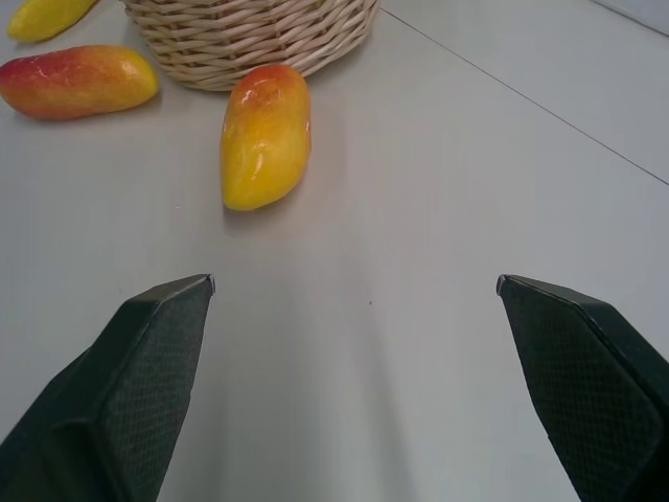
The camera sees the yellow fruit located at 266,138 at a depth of 233 mm.
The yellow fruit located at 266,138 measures 52 mm across.
